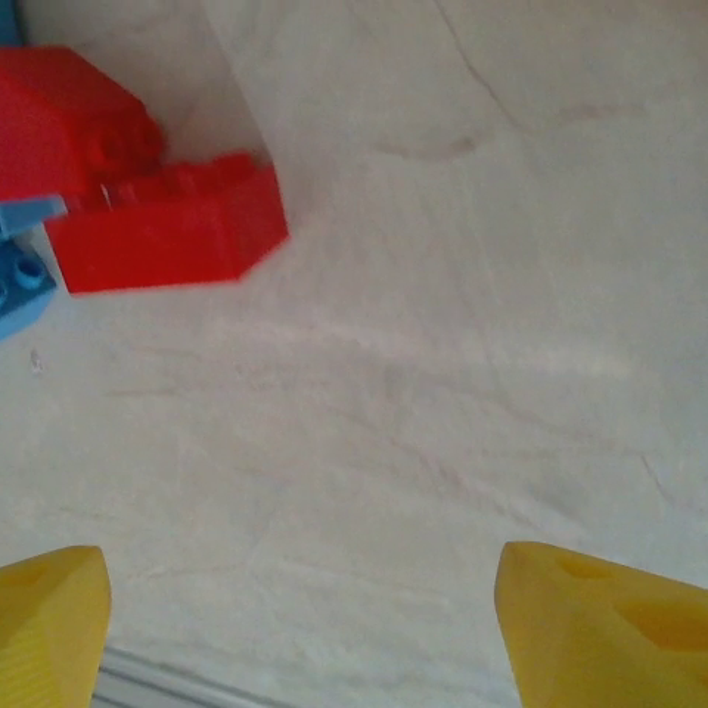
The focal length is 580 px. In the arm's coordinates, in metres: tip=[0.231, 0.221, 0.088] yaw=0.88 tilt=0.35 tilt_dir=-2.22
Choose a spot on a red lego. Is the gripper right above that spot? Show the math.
Red lego: at (53, 129)
Where the gripper would land: (393, 364)
Error right in the picture ≈ -0.070 m
Error up in the picture ≈ 0.061 m
Picture right, in the arm's axes = (cos(yaw), sin(yaw)) = (cos(0.88), sin(0.88)) = (0.637, 0.771)
Picture up, in the arm's axes = (-sin(yaw), cos(yaw)) = (-0.771, 0.637)
Move = error right × picture right + error up × picture up = -0.070 × (0.637, 0.771) + 0.061 × (-0.771, 0.637) = (-0.092, -0.015) m
New position = tip + move = (0.231, 0.221) + (-0.092, -0.015) = (0.139, 0.206) m
Length of the move = √((-0.092)² + (-0.015)²) = 0.093 m
Lined up (within 0.02 m)? 0.093 ≥ 0.02, so no
